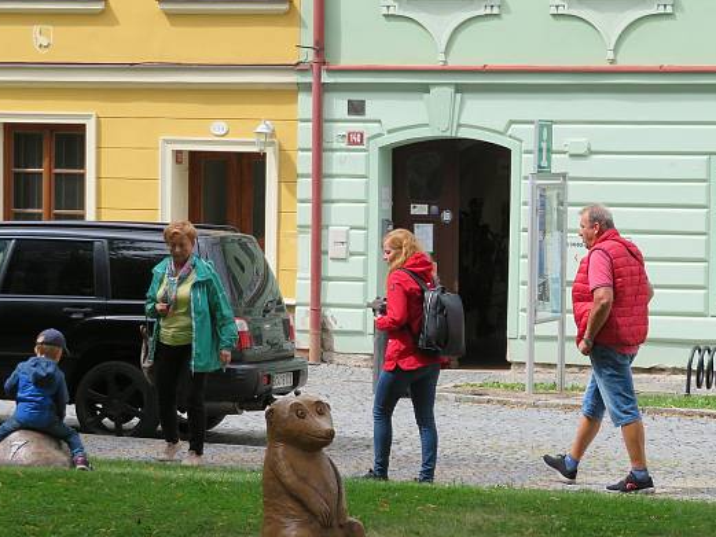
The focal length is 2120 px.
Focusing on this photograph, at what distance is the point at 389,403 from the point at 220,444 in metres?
3.33

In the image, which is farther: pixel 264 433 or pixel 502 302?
pixel 502 302

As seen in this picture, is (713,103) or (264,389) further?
(713,103)

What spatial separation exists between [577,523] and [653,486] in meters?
2.85

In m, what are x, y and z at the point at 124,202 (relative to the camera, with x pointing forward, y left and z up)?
(25.86, 2.83, 0.80)

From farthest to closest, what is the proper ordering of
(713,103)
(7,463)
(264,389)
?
(713,103) → (264,389) → (7,463)

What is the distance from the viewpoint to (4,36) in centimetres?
2619

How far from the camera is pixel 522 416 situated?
19.8 metres

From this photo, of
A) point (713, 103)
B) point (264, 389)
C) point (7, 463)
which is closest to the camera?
point (7, 463)

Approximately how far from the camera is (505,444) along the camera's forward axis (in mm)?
17253

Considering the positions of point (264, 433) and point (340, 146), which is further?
point (340, 146)

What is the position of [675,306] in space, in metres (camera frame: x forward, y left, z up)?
(24.12, -3.61, -0.44)

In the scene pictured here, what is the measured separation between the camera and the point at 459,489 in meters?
12.5

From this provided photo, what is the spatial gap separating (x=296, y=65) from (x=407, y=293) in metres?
11.9

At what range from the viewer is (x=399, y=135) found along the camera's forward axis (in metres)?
25.0

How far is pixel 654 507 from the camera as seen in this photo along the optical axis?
39.0ft

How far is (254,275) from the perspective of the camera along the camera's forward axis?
16988 mm

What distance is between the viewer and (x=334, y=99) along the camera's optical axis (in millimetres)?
25211

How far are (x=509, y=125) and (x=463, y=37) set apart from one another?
116 centimetres

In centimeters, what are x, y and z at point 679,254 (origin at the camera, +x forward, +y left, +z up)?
(2406, -365, 16)

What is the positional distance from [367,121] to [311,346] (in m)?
2.74

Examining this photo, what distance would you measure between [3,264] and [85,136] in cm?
906

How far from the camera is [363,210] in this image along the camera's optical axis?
25225mm
